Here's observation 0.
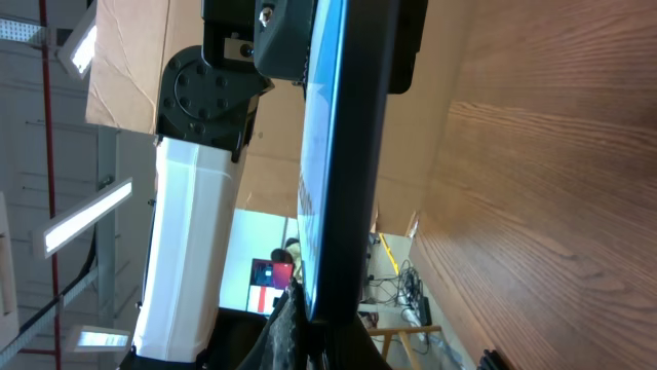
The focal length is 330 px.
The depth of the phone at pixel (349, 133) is 1.9 inches.
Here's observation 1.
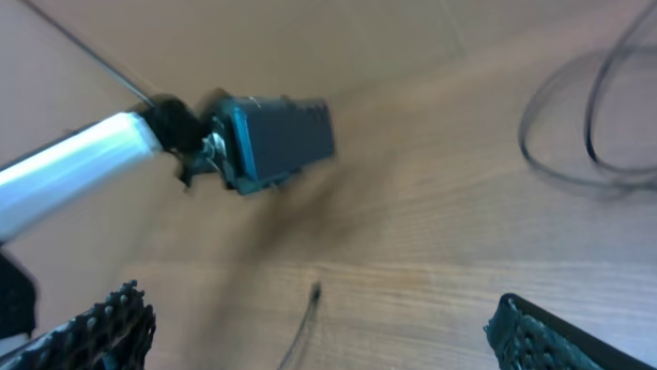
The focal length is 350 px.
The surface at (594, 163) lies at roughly 13.7 inches from the camera.
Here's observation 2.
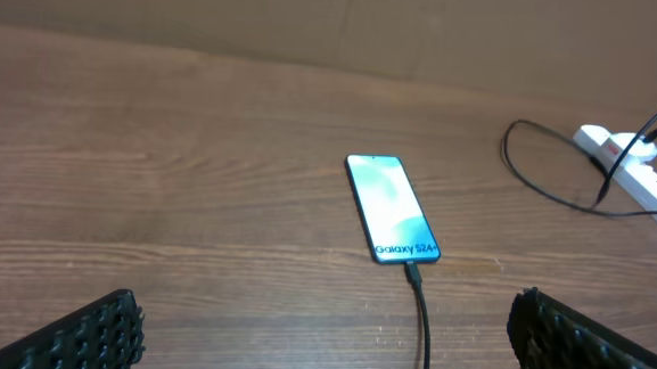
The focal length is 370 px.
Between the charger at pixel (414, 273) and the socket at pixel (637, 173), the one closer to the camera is the charger.
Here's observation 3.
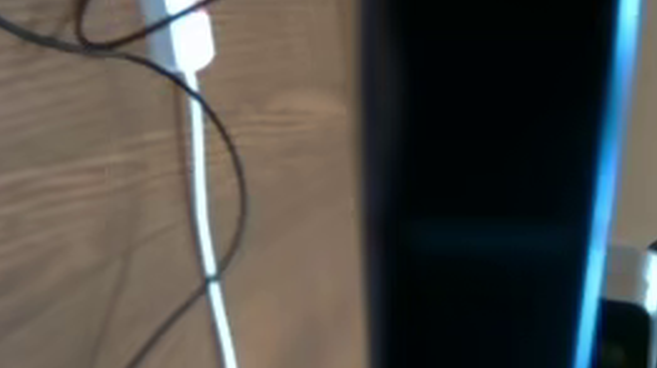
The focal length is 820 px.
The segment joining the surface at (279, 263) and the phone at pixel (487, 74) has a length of 31.6 inches.
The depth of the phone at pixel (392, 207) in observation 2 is 16.6 inches.
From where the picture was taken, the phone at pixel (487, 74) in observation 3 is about 1.7 inches away.
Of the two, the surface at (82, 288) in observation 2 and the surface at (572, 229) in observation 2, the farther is the surface at (572, 229) in observation 2.
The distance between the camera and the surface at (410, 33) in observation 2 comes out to 24.1 inches.
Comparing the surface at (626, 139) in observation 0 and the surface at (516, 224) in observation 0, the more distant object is the surface at (516, 224) in observation 0.
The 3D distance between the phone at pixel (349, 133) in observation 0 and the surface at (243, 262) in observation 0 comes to 150.4 inches.
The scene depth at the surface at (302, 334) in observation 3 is 34.7 inches.
